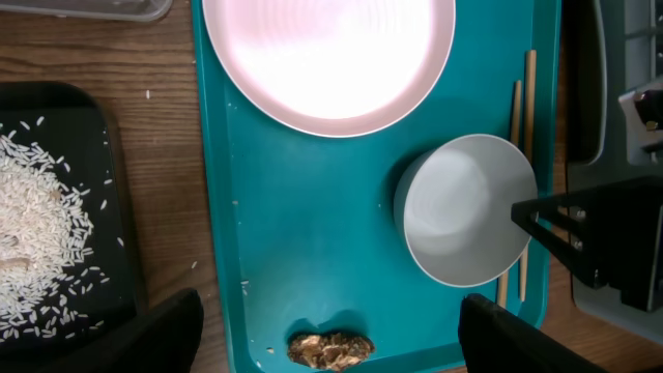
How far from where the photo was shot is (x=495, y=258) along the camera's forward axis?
287 millimetres

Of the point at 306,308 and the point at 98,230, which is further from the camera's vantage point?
the point at 306,308

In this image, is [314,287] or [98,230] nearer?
[98,230]

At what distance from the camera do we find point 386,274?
30.0 cm

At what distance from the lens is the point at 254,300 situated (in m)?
0.274

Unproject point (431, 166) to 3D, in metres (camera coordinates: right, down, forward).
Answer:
(0.085, -0.018, 0.290)

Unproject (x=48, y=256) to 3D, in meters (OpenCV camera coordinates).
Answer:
(-0.198, 0.048, 0.232)

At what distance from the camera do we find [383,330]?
30.6 centimetres

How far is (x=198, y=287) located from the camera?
0.870 ft

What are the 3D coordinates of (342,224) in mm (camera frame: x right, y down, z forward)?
(8, 31, 284)

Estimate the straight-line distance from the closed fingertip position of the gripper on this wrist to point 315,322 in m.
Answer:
0.211

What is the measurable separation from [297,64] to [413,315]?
0.793ft

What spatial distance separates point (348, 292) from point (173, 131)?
0.192 m

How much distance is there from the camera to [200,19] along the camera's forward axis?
9.05 inches

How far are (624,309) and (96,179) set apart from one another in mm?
458

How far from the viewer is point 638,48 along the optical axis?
26.3 centimetres

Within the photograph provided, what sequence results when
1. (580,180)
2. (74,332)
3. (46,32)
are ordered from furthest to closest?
1. (580,180)
2. (74,332)
3. (46,32)

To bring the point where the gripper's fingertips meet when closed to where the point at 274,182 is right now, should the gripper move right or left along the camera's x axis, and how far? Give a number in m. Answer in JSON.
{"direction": "left", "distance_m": 0.045}

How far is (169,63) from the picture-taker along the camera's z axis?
239 millimetres

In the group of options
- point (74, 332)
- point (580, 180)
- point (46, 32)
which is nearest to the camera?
point (46, 32)

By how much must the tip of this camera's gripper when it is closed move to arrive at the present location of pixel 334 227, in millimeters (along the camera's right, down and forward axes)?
(2, 0, 187)

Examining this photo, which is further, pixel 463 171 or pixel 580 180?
pixel 580 180

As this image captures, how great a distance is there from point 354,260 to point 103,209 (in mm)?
196

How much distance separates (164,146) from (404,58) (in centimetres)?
19.8

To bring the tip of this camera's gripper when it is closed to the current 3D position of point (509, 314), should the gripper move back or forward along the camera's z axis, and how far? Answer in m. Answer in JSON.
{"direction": "back", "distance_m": 0.017}

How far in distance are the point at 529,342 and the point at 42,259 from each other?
29.3 cm

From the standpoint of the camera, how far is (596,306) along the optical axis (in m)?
0.336
